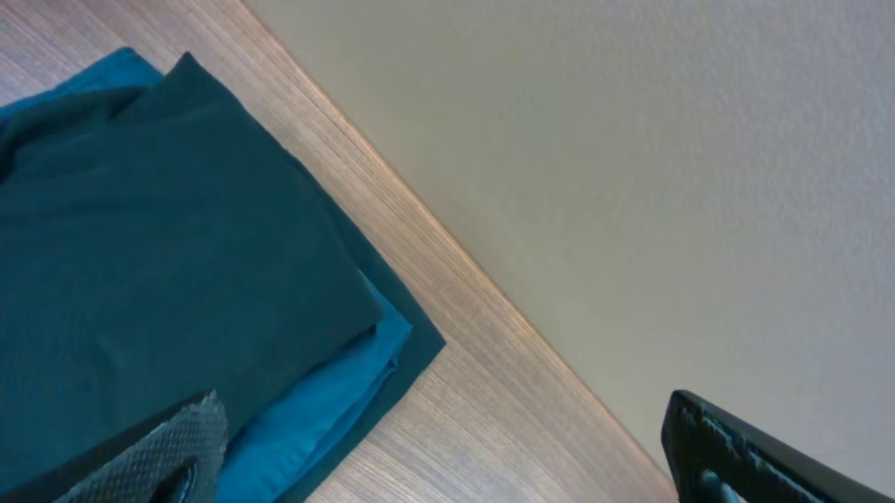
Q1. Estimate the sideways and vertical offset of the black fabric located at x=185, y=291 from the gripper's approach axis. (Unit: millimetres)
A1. Left 127 millimetres / down 41 millimetres

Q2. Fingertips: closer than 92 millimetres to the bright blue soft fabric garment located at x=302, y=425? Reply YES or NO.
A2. NO

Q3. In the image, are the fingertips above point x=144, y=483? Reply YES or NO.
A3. YES

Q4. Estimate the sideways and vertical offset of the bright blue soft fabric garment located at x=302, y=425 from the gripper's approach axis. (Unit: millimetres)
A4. Left 86 millimetres / down 140 millimetres

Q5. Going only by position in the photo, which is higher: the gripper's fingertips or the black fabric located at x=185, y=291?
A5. The black fabric located at x=185, y=291

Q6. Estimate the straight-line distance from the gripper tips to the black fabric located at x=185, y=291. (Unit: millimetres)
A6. About 177 millimetres

